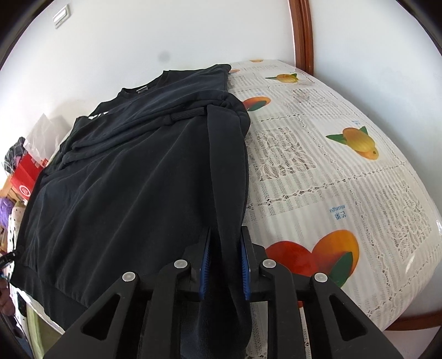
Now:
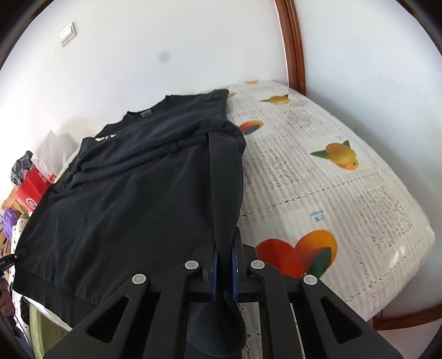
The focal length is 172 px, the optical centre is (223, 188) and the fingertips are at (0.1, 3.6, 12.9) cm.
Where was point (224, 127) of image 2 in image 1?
[225, 100]
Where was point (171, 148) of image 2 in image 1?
[163, 121]
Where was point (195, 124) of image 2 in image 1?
[192, 95]
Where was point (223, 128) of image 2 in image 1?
[224, 101]
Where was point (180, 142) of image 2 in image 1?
[174, 115]
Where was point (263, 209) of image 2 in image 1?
[273, 201]
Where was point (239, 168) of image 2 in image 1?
[243, 148]
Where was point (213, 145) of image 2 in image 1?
[211, 120]
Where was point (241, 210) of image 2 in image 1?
[247, 200]
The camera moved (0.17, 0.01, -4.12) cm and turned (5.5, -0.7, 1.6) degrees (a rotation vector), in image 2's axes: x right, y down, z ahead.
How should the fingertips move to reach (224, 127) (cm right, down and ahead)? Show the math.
In image 1: (225, 100)
Lens distortion: small
Corrected for the turn = (225, 100) rotated by (-5.5, 0.7, -1.6) degrees = (225, 120)
Disparity in y = 120 − 127 = -7 px, too small to triangulate
Depth by eye ≈ 26.3 cm
Right of the camera ≈ 0.1 cm
Down from the camera ≈ -9.8 cm
Offset = (right, down, depth) − fingertips = (0.1, -9.8, 26.3) − (0.1, 3.6, 12.9) = (0.0, -13.4, 13.4) cm
If I closed now, would that point be between the fingertips? no
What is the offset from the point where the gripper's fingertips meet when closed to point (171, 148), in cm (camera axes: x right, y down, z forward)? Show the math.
In image 1: (163, 121)
Lens distortion: too large to triangulate
Depth by eye ≈ 25.5 cm
Right of the camera ≈ -8.3 cm
Down from the camera ≈ -6.2 cm
Offset = (right, down, depth) − fingertips = (-8.3, -6.2, 25.5) − (0.1, 3.6, 12.9) = (-8.4, -9.8, 12.6) cm
If I closed now, would that point be between the fingertips? no
